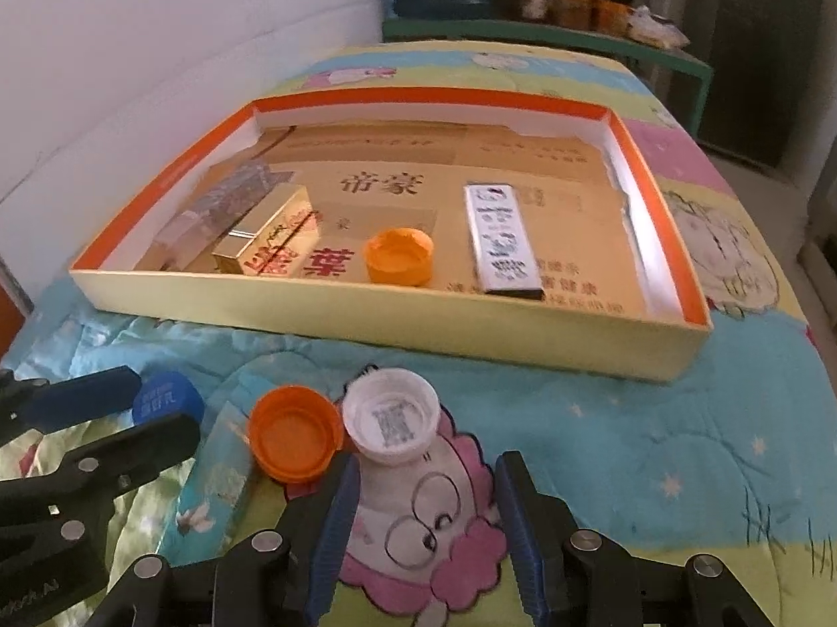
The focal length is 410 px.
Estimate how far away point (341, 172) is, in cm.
23.2
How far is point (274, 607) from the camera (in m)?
0.062
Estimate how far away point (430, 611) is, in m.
0.101
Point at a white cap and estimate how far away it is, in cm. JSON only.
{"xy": [391, 408], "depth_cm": 13.7}
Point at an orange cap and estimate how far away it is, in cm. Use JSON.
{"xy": [294, 429], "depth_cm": 12.3}
